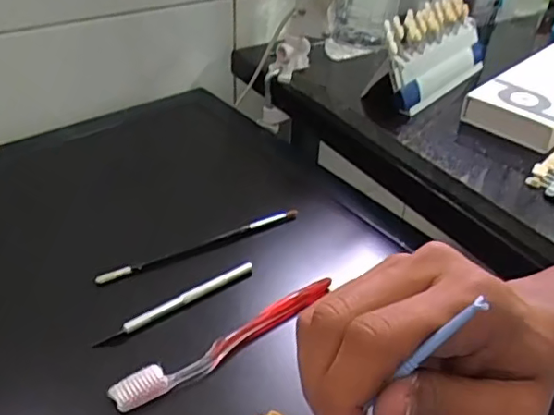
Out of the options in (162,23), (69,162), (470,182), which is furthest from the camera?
(162,23)

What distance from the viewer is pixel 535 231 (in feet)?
1.45

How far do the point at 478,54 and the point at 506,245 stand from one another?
0.28 m

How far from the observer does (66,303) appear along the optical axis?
2.021ft

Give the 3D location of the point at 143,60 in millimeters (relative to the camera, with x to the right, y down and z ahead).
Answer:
(-157, -173, 688)

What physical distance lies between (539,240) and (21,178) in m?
0.48

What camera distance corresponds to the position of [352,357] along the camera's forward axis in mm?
209

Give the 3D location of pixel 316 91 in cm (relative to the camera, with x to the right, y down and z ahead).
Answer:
(4.3, -12.3, 61.8)

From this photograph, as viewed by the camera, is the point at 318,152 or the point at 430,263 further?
the point at 318,152

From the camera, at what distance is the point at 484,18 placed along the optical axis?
777mm

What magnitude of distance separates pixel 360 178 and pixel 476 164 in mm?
121

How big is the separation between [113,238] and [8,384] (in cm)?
18.5

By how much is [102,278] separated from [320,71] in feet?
1.18

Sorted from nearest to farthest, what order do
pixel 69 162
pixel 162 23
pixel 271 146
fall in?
pixel 69 162
pixel 271 146
pixel 162 23

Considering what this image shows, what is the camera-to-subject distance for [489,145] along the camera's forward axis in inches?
21.09

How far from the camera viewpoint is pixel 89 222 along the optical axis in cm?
60.5

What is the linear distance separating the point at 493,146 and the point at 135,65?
1.324ft

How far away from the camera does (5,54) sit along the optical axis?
2.270 ft

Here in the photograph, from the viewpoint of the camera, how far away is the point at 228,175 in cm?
63.6

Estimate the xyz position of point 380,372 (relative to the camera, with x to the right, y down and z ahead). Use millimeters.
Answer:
(37, 59, 205)

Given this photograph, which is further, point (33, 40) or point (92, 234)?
point (33, 40)

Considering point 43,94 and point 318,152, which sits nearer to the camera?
point 318,152

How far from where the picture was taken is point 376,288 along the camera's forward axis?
23.2 cm
